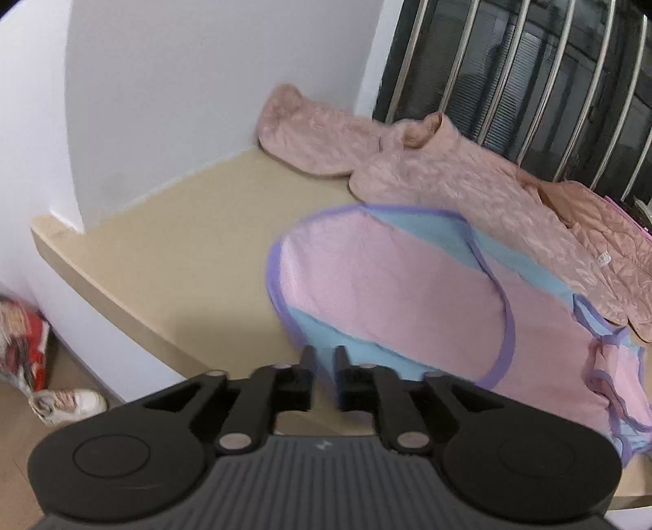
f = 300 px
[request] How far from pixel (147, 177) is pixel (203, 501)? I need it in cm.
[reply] ~33.5 cm
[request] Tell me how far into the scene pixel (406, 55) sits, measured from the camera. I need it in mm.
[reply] ~649 mm
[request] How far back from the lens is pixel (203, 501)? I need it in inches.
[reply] ~1.5 in
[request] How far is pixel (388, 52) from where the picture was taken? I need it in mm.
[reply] ~730 mm
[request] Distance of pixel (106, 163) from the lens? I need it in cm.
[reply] ~21.9 cm
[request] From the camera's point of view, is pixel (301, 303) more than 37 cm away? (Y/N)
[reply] N
